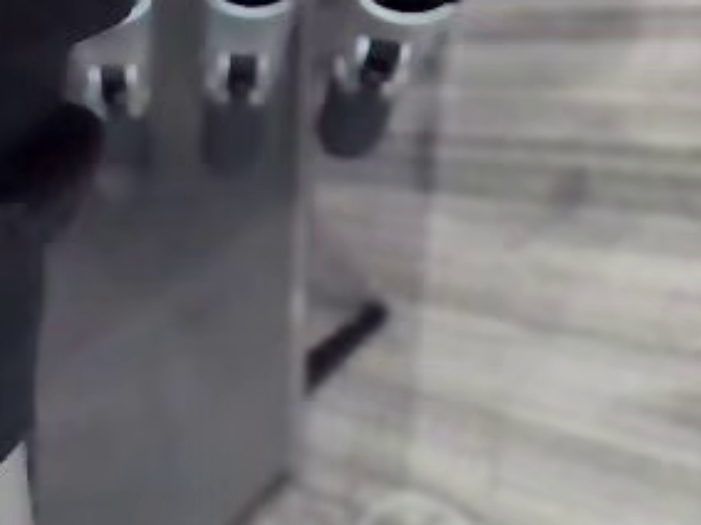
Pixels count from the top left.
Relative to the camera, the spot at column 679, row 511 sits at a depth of 72.6 centimeters.
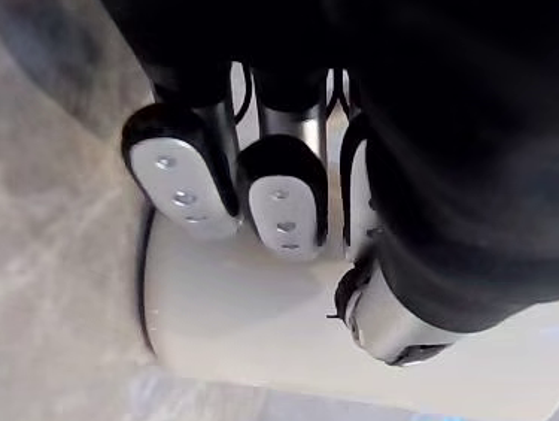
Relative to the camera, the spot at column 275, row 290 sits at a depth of 14.2 centimeters.
